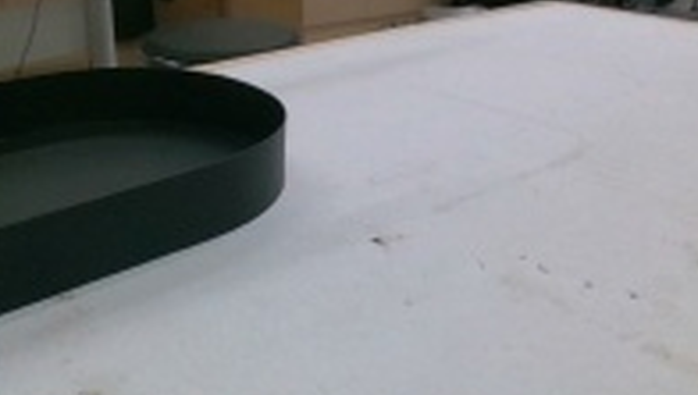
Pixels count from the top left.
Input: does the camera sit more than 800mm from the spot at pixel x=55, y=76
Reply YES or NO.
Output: NO
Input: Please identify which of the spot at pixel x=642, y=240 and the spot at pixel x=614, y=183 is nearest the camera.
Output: spot at pixel x=642, y=240
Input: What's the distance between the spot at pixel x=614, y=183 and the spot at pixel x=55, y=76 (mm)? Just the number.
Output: 274
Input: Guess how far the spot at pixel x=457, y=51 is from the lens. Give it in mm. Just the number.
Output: 574
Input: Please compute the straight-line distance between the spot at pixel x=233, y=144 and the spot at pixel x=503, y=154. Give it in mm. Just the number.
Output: 132
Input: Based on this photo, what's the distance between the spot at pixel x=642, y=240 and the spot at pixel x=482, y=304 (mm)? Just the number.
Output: 85
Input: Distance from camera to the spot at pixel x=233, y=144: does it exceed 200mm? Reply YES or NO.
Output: YES
